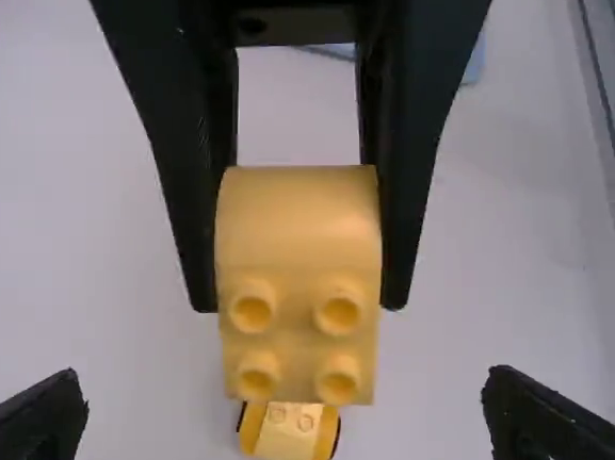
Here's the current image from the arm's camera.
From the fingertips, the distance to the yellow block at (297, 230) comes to 4.1 cm.
